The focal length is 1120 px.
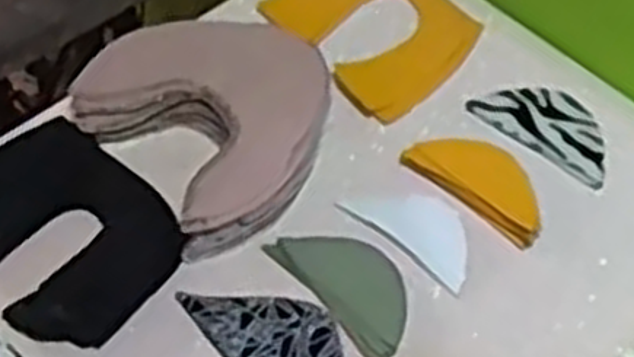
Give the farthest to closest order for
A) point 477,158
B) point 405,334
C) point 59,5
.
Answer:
point 59,5, point 477,158, point 405,334

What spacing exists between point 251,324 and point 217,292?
3.6 centimetres

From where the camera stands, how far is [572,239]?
0.757 meters

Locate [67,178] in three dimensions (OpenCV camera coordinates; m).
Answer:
(-0.175, 0.000, 0.782)

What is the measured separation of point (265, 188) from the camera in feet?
2.543

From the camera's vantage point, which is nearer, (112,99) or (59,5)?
(112,99)

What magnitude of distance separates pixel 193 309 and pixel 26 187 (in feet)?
0.503

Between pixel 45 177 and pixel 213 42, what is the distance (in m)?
0.160

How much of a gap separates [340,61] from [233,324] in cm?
23.4

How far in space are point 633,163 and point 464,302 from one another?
0.169 metres

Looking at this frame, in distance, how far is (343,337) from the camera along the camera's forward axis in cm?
71.2

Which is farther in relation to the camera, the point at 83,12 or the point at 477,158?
the point at 83,12

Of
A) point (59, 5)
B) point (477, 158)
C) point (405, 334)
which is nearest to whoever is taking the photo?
point (405, 334)

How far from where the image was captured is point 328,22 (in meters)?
0.877

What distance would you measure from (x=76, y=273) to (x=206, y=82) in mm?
175

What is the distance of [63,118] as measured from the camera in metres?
0.804

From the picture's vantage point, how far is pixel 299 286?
2.436ft

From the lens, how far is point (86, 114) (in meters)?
0.804

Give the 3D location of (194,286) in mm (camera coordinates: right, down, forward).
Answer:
(-83, 73, 748)

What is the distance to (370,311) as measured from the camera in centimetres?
72.4

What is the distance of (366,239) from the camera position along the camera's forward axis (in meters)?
0.767

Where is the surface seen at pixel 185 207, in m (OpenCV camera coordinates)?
(-0.089, 0.020, 0.758)

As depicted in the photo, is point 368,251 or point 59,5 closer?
point 368,251
